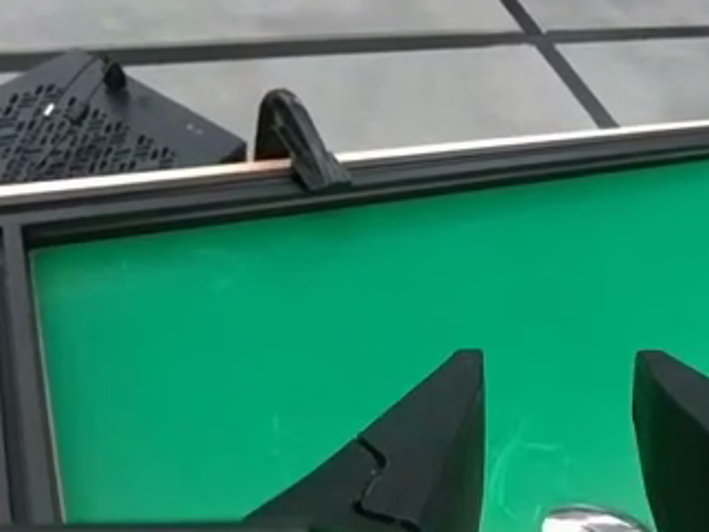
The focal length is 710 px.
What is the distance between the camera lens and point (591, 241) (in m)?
0.42

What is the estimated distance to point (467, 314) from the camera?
0.38 metres

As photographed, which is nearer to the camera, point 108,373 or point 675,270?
point 108,373

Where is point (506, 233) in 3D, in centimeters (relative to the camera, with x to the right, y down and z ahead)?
(9.1, -2.0, 41.7)

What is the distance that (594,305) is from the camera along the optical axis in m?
0.39

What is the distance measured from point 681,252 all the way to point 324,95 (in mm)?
1446

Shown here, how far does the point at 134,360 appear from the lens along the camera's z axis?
1.097 ft

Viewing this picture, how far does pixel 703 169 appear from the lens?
488mm

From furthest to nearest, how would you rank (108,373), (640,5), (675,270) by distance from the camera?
1. (640,5)
2. (675,270)
3. (108,373)

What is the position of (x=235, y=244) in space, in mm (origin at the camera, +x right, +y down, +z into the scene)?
(-59, -11, 385)

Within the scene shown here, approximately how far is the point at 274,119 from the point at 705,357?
0.28 meters

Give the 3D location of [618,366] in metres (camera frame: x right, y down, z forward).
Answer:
(0.141, 0.055, 0.364)

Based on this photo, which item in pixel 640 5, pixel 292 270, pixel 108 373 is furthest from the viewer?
pixel 640 5

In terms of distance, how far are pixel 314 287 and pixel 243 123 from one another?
1369 millimetres

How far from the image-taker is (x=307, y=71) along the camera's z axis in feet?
6.03

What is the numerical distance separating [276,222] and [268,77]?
147.9 cm

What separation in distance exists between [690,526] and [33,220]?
1.110 feet

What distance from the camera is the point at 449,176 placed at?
42.8cm

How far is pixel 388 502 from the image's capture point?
0.205ft

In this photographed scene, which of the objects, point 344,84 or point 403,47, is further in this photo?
point 403,47

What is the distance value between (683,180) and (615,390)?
0.666 ft

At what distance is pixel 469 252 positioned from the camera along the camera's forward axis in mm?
403
